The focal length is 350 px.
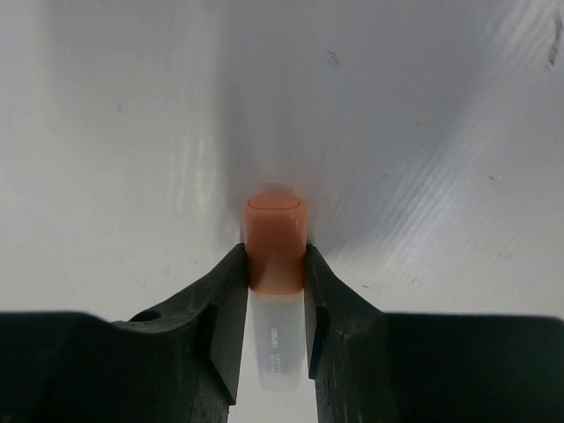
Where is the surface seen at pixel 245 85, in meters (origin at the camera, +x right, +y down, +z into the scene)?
(-0.014, -0.039, 0.110)

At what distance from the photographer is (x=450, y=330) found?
0.033 m

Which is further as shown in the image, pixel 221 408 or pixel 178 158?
pixel 178 158

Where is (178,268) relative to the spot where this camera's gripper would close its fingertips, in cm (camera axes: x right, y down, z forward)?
(-4.4, 0.8, 0.7)

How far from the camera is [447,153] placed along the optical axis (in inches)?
4.63

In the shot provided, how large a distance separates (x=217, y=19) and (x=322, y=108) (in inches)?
1.61

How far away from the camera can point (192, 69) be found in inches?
4.28

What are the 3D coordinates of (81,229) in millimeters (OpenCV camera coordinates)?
(-90, 9, 148)

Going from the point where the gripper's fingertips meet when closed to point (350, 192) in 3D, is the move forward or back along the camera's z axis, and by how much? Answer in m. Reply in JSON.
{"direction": "back", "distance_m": 0.021}

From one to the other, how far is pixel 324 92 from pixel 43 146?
0.105 m

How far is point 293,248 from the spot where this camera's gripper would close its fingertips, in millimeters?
23

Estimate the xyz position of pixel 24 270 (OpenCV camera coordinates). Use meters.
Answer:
(-0.128, 0.030, 0.164)

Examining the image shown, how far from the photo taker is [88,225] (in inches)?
5.76

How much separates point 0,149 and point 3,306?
0.322 feet

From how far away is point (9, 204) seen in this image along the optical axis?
0.143 meters

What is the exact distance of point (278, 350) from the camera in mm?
159

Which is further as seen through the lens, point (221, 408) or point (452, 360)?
point (221, 408)

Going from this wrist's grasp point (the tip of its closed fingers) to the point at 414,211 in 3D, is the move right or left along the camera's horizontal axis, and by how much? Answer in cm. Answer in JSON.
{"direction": "right", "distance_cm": 5.3}

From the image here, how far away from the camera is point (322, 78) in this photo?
10.8 centimetres

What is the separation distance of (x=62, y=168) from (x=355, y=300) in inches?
4.74

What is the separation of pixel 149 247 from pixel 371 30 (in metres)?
0.120

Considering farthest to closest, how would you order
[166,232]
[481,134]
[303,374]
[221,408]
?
[303,374] → [166,232] → [481,134] → [221,408]

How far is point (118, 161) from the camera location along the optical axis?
129mm

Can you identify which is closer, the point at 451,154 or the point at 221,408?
the point at 221,408

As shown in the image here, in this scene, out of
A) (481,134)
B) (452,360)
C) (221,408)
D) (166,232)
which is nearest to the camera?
(452,360)

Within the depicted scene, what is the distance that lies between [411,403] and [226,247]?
0.124 meters

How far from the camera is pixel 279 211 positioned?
0.122 metres
